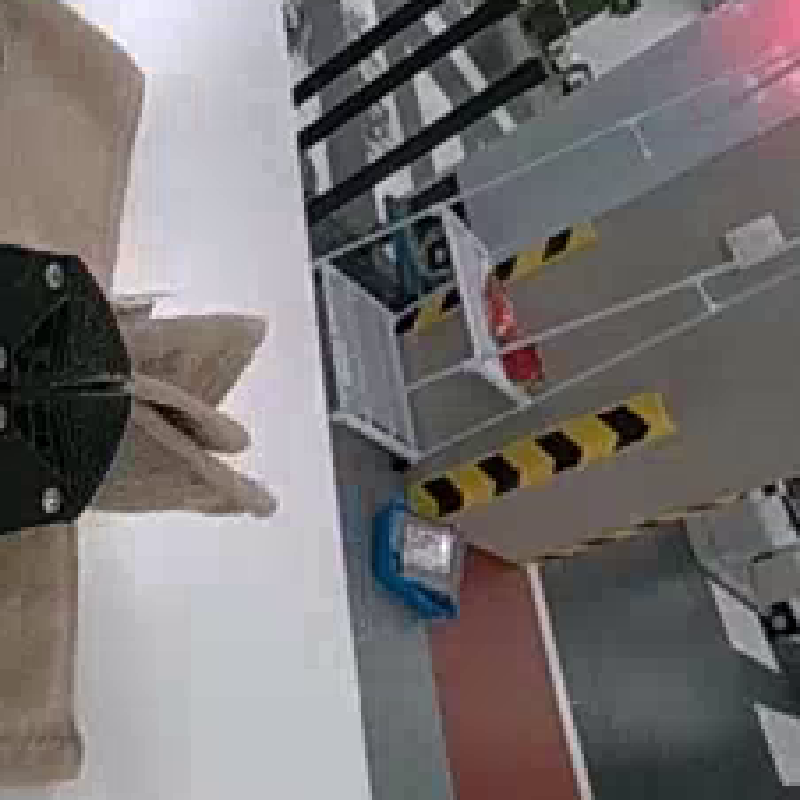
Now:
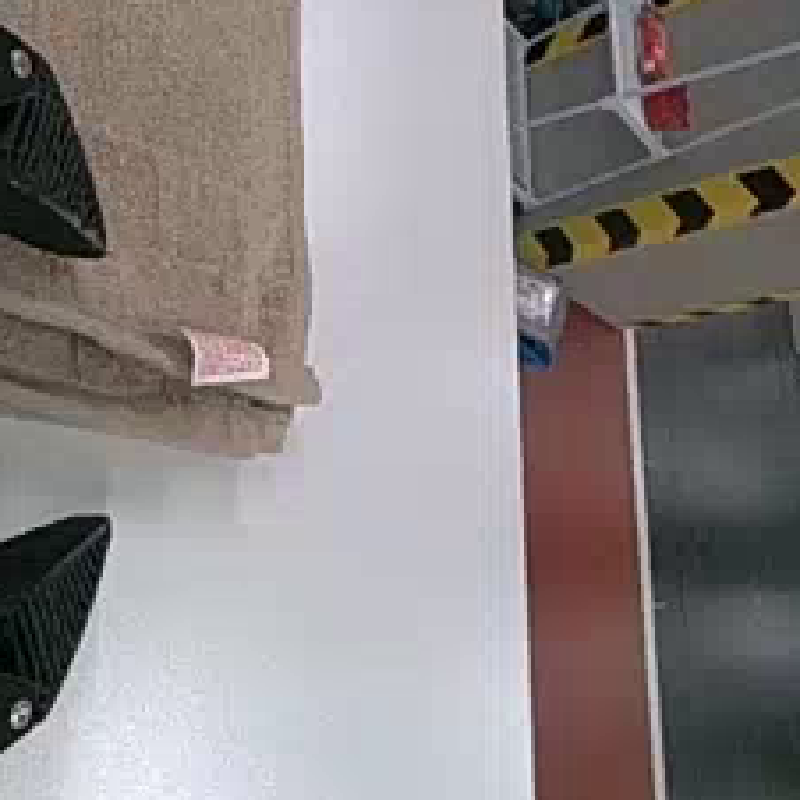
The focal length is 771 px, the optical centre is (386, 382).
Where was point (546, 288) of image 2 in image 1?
[441, 537]
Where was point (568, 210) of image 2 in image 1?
[451, 460]
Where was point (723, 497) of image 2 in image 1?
[661, 729]
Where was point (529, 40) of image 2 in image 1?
[397, 314]
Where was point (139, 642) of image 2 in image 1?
out of view
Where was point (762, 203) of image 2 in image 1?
[623, 438]
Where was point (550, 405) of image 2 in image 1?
[464, 656]
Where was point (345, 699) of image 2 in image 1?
out of view
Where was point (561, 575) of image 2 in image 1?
out of view
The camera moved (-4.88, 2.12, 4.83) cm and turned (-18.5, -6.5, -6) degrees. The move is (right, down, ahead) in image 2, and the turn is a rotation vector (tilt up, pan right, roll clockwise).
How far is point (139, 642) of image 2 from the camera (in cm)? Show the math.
In image 1: out of view, so can't triangulate
Depth by eye ≈ 22.3 cm
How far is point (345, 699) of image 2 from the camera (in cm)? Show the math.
In image 1: out of view, so can't triangulate
Depth by eye ≈ 28.5 cm
